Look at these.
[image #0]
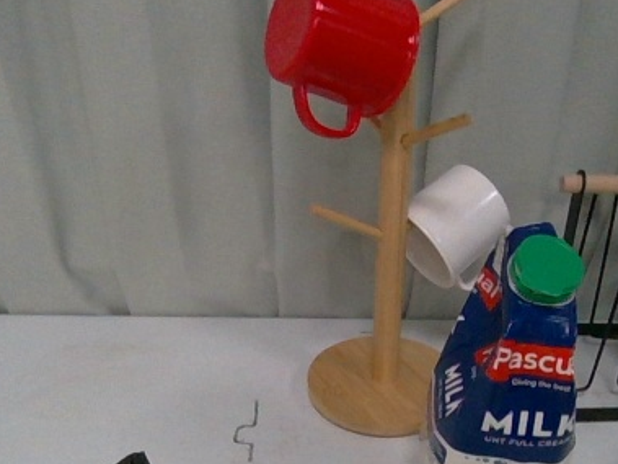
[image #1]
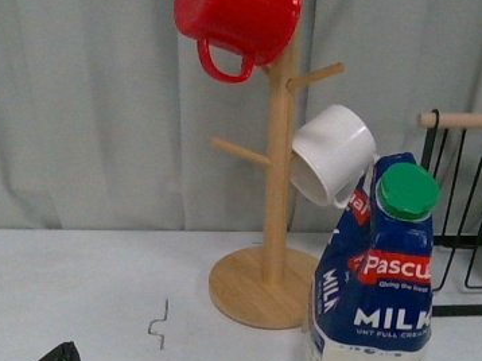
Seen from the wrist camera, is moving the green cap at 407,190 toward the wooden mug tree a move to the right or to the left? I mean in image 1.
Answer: left
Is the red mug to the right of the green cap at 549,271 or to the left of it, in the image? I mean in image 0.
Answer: left
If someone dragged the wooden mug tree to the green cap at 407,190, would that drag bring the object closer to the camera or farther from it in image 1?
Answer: closer
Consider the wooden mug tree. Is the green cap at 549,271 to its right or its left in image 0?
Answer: right
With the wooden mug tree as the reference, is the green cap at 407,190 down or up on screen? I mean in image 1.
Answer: up
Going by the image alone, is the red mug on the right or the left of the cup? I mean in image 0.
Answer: left
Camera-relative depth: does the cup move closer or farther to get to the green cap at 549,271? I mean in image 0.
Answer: closer
